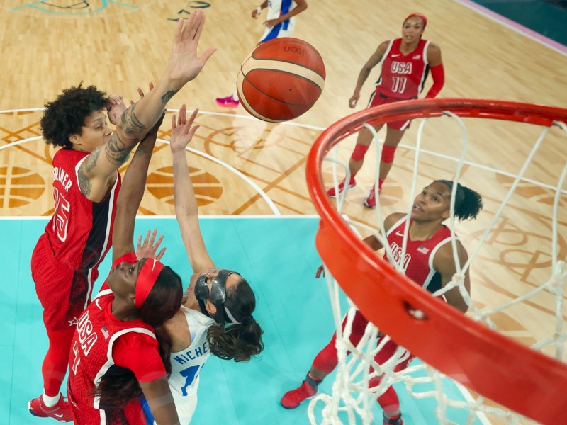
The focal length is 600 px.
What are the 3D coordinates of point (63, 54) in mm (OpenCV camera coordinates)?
(-2243, -1615, 6074)

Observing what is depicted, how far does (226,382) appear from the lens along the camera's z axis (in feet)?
8.93

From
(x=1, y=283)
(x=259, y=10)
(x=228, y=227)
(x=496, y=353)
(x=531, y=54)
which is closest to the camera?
(x=496, y=353)

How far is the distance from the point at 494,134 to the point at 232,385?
3.55 meters

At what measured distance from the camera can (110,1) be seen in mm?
7832

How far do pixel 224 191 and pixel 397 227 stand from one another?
1.94 m

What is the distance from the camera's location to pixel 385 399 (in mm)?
2477

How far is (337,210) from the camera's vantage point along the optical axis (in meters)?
1.39

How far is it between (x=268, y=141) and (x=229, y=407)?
259 centimetres

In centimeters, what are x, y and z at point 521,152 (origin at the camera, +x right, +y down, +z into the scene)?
(199, -50, 504)

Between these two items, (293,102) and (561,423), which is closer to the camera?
(561,423)

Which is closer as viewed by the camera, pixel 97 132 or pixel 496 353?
pixel 496 353

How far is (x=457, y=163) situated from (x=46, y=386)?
347 centimetres

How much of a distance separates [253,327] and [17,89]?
443 centimetres

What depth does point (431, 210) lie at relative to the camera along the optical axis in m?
2.31

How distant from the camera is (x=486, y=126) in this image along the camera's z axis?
5.36 metres

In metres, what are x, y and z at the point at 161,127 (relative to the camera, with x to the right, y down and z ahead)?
(-0.98, -0.68, 4.78)

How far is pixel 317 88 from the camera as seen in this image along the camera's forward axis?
104 inches

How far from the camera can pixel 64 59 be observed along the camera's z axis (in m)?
5.95

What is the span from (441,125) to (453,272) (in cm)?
333

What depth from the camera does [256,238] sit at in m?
3.66

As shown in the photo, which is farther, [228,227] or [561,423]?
[228,227]

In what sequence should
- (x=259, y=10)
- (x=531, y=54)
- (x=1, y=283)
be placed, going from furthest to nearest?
(x=531, y=54)
(x=259, y=10)
(x=1, y=283)
